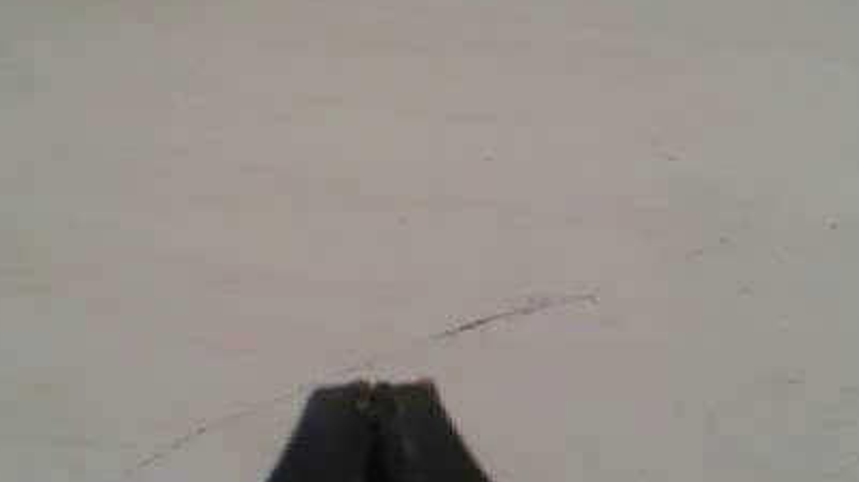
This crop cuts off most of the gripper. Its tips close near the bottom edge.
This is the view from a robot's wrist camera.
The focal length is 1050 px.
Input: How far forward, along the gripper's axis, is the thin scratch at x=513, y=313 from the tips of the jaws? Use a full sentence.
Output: The forward distance from the fingertips along the gripper's pointing direction to the thin scratch at x=513, y=313 is 24.7 centimeters.
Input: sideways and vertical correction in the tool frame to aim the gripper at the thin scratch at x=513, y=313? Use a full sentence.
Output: In the gripper frame, pointing the fingers straight at the thin scratch at x=513, y=313 calls for a shift of 5.7 centimeters right and 11.1 centimeters down.
